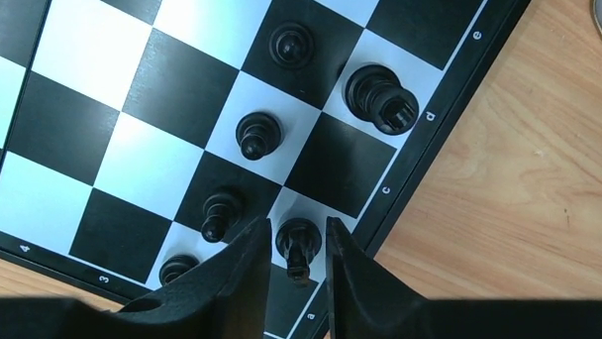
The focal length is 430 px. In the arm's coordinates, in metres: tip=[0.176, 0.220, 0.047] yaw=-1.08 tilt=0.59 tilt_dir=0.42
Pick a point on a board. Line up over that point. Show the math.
Board: at (89, 67)
Where the gripper would land: (297, 212)
Error right in the picture ≈ -0.070 m
Error up in the picture ≈ 0.054 m
Picture right, in the arm's axes = (cos(yaw), sin(yaw)) = (cos(-1.08), sin(-1.08)) = (0.471, -0.882)
Picture up, in the arm's axes = (-sin(yaw), cos(yaw)) = (0.882, 0.471)
Move = error right × picture right + error up × picture up = -0.070 × (0.471, -0.882) + 0.054 × (0.882, 0.471) = (0.015, 0.087) m
Target = tip + move = (0.176, 0.220) + (0.015, 0.087) = (0.191, 0.307) m
Distance to move = √(0.015² + 0.087²) = 0.088 m
Lined up to begin with (within 0.02 m)? 0.088 ≥ 0.02, so no
